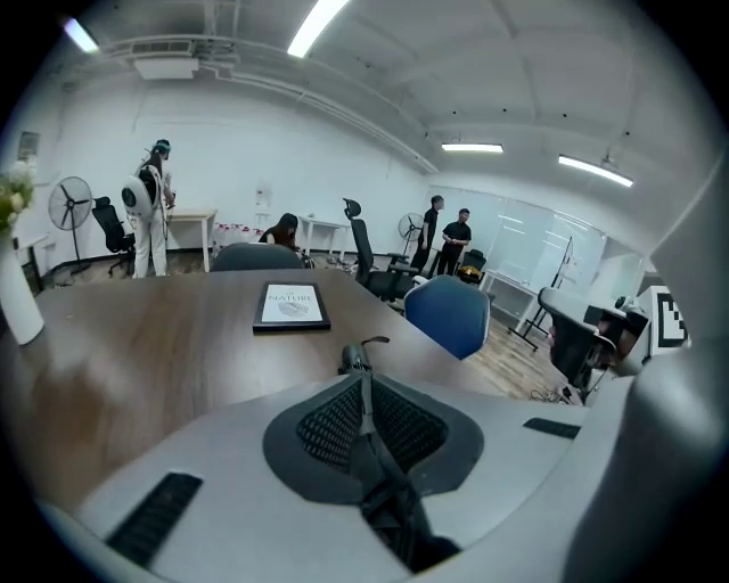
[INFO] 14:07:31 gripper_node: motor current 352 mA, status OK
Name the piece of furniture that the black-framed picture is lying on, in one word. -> Table
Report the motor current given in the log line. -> 352 mA
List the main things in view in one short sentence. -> In view are a wooden table, a framed picture, a white vase with flowers, office chairs, standing fans, ceiling lights and several people.
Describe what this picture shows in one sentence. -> A fisheye view across a brown table shows a white-walled office with chairs, fans and several people in the background.
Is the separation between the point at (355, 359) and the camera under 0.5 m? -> Yes
